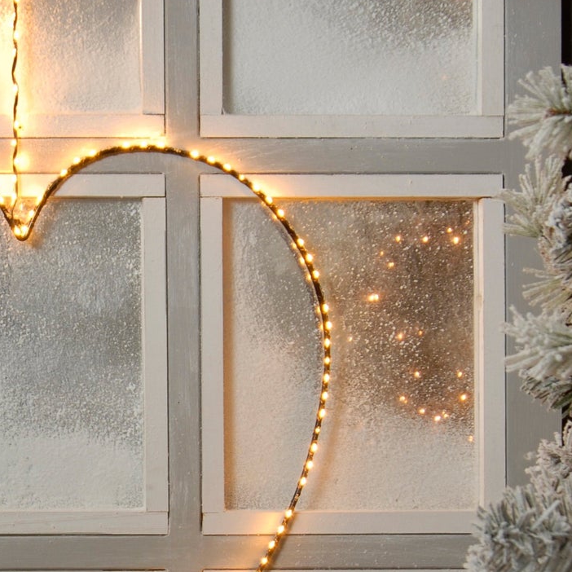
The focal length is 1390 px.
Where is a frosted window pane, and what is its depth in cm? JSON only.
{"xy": [15, 358], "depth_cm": 129.4}
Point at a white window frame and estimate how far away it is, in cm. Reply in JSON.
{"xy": [150, 358], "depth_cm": 128.9}
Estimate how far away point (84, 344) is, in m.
1.294
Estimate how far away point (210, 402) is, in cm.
128.8
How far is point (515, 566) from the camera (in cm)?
99.3
